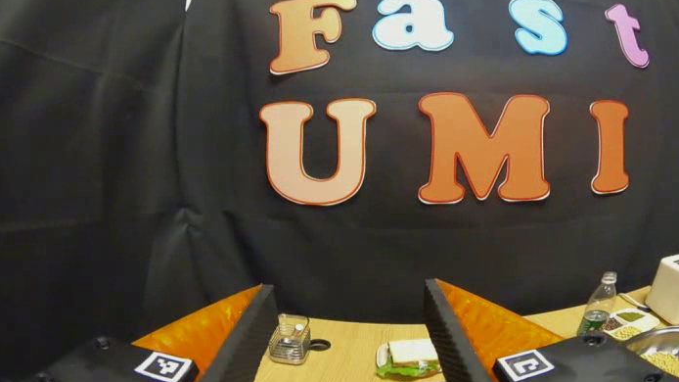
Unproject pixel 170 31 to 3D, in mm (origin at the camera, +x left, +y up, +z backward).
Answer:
(525, 528, -736)

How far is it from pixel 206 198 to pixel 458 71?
798 millimetres

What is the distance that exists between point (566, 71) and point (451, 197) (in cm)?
52.8

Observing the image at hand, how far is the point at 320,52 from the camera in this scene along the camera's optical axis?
0.791 meters

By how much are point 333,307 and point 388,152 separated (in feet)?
1.632

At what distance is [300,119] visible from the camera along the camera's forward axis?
0.808m

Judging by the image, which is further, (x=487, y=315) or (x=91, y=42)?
(x=91, y=42)

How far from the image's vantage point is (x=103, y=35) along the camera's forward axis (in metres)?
0.477

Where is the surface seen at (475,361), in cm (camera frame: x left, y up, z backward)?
(-4.2, -6.4, -8.0)

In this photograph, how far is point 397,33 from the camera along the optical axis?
0.741 m

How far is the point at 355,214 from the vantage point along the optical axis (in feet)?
2.587

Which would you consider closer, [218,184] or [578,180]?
[578,180]

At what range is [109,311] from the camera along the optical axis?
50.4 cm

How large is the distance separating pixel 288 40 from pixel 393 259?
2.470ft

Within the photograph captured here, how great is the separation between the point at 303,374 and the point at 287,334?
0.338ft

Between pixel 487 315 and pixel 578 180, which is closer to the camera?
pixel 487 315

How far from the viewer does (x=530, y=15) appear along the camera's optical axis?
2.124ft

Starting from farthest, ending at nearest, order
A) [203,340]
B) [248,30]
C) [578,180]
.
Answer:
[248,30]
[578,180]
[203,340]

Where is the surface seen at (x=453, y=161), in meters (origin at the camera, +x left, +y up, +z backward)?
(-0.279, 0.077, -0.727)

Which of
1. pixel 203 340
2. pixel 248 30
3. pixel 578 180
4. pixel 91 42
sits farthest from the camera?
pixel 248 30

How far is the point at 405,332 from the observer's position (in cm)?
67.1

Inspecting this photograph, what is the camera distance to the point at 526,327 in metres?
0.093

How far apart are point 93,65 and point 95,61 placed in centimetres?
1.2
